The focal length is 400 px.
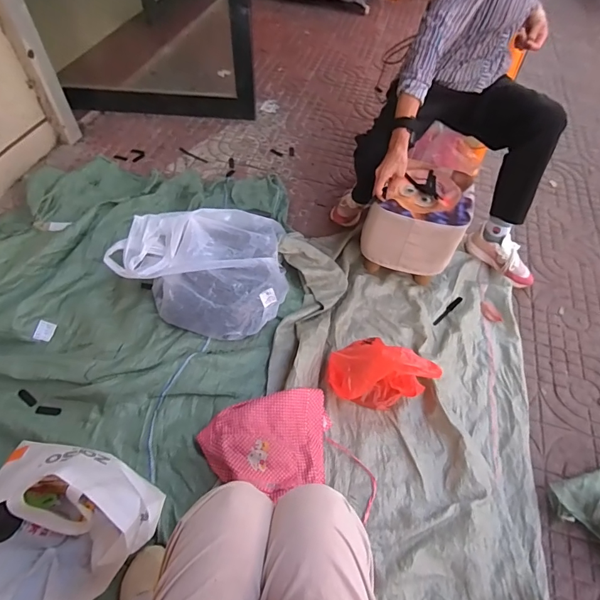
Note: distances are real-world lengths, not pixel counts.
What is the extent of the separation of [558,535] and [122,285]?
1182mm

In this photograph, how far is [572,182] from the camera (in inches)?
59.47

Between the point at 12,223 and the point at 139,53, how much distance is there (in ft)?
3.299

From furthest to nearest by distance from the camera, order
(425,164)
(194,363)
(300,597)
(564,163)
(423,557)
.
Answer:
(564,163), (425,164), (194,363), (423,557), (300,597)

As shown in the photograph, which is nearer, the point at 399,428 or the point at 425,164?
the point at 399,428

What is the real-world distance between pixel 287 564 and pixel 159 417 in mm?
574

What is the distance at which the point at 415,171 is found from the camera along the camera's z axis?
1.122 m

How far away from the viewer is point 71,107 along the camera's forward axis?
1488 millimetres

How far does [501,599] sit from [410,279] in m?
0.773

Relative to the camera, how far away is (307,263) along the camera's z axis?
1.128 metres

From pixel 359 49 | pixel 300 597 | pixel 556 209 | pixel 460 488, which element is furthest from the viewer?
pixel 359 49

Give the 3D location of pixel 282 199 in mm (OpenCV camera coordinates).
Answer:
(-58, -328, 1358)

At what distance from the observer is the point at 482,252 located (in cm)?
124.1

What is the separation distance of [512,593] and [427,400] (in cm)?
39.7

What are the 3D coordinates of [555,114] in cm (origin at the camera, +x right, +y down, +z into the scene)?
(60.7, -43.7, 99.3)

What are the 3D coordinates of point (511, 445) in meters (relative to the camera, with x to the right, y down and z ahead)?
(0.481, 0.334, 0.900)

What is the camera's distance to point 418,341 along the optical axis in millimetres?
1053

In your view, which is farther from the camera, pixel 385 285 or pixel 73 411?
pixel 385 285

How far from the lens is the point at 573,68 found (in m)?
2.064

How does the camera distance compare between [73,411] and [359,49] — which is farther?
[359,49]

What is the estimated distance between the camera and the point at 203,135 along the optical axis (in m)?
1.577

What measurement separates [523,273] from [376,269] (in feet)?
1.394

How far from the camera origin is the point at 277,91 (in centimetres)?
179.6
